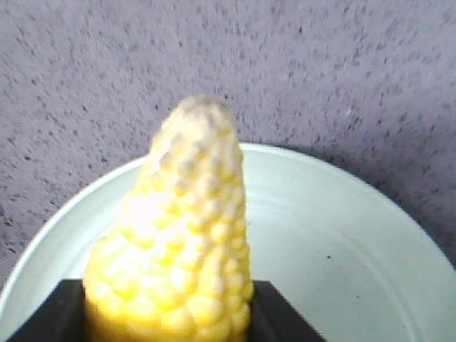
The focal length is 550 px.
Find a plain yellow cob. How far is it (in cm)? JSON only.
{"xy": [166, 282], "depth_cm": 9.8}
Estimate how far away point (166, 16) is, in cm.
28.6
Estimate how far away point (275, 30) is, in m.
0.27
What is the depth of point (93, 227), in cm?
25.0
